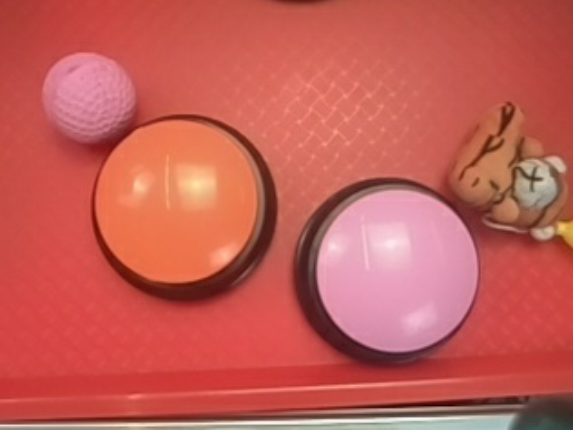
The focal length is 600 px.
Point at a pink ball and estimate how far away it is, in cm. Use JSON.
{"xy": [89, 98], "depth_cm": 25.6}
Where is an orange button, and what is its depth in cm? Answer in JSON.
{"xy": [182, 202], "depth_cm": 25.9}
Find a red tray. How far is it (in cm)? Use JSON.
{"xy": [278, 365], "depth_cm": 28.6}
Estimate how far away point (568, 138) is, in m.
0.289
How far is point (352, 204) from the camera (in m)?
0.261
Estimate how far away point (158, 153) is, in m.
0.258
